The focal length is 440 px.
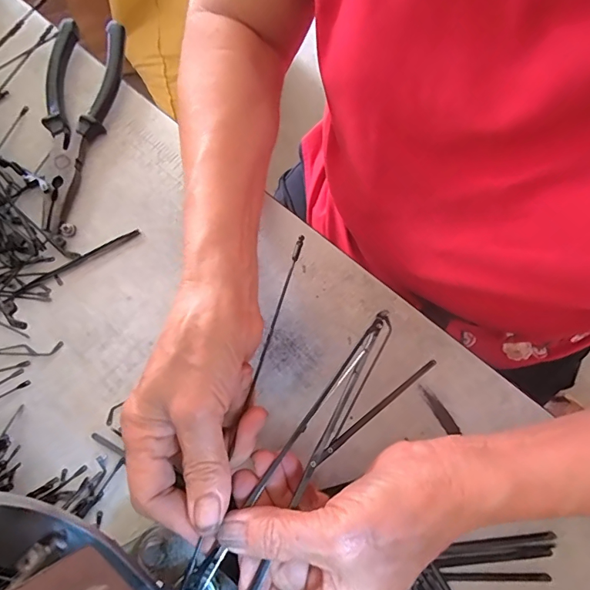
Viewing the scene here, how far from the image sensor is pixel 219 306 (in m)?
0.220

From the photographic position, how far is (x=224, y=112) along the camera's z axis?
10.56 inches

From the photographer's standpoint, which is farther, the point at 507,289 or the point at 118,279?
the point at 118,279

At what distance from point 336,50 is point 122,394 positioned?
25.7cm

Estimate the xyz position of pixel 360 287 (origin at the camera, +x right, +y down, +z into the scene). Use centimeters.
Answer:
(4.7, -0.5, 32.0)

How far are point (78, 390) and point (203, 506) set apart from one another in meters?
0.148

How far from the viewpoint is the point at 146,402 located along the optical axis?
212 millimetres

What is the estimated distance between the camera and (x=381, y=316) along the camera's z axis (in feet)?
0.863

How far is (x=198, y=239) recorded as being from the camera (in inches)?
9.27

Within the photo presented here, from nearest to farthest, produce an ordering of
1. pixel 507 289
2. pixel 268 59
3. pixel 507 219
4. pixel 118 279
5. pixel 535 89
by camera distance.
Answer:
pixel 535 89 < pixel 507 219 < pixel 507 289 < pixel 268 59 < pixel 118 279

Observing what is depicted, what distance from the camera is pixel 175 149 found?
356mm

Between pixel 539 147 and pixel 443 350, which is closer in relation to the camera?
pixel 539 147

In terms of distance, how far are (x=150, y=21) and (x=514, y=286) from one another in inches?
42.71

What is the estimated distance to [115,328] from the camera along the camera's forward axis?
0.316 m

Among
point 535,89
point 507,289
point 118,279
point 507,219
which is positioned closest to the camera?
point 535,89

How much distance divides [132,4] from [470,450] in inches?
44.27

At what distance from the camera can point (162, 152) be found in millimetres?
354

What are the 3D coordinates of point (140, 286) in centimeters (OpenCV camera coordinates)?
(-11.4, -0.7, 32.5)

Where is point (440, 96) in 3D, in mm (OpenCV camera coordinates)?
(74, -100, 221)

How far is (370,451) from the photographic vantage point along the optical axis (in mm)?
289

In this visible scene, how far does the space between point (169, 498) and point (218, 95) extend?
23.0 centimetres
